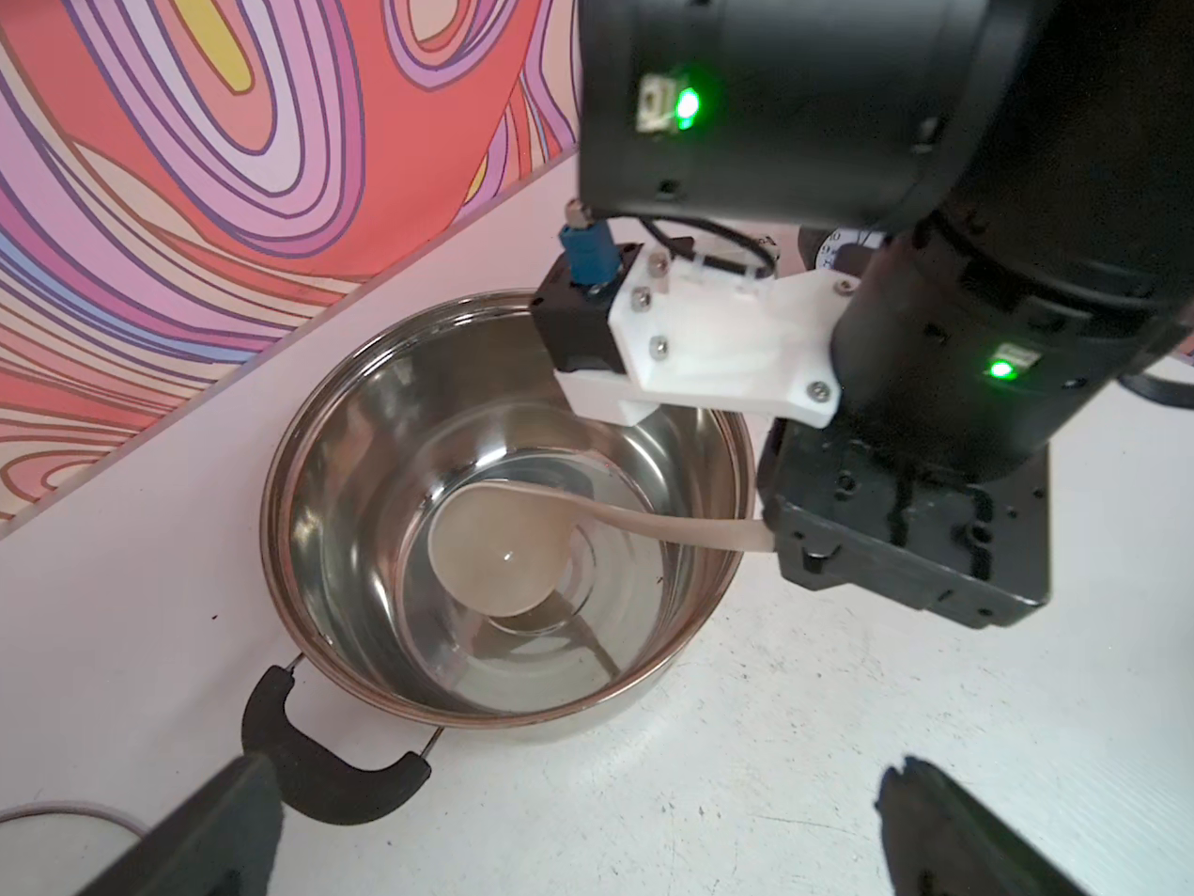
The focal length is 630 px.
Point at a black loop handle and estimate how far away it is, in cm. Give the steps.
Pixel: (331, 792)
Endpoints: (245, 709), (398, 808)
Size in pixels = sqrt((398 - 245)**2 + (808 - 709)**2) = 182 px
Actual size ~ 7.8 cm
Depth = focal length * actual size / size in pixels = 630 * 7.8 / 182 = 27.0 cm
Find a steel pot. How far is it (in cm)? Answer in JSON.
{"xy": [438, 412], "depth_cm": 42.4}
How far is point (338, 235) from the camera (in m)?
0.608
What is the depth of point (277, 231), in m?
0.563
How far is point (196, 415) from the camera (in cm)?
53.4
